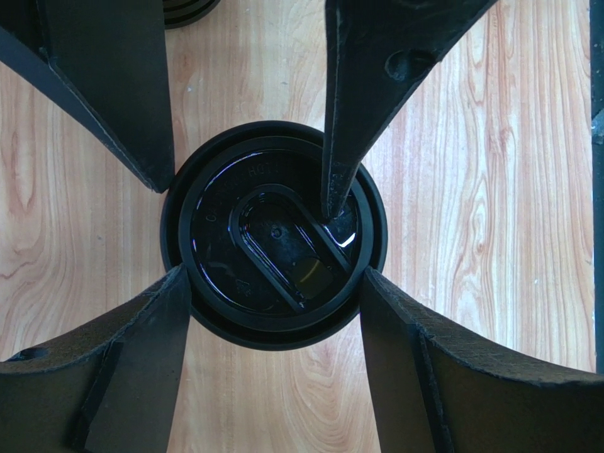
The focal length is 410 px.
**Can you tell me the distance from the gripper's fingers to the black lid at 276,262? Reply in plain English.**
The gap between the jaw tips and the black lid at 276,262 is about 9 mm.

